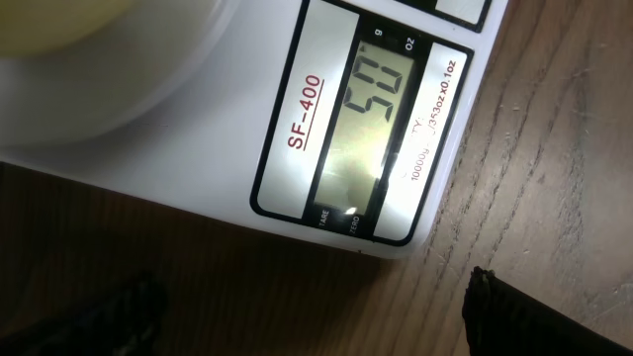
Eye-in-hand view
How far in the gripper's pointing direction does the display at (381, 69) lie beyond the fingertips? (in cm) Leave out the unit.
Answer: 3.3
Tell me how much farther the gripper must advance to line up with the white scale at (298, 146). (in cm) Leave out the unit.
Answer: 2.3
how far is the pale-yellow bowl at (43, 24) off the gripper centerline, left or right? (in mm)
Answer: 62 to the left
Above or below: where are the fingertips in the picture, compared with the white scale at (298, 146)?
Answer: below
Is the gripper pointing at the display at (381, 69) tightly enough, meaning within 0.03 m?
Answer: no
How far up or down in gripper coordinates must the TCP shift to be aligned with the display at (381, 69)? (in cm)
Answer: 5.9 up
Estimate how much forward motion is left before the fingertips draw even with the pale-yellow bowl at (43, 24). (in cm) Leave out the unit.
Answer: 1.0
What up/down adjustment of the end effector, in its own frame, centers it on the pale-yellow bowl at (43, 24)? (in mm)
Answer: 72 up
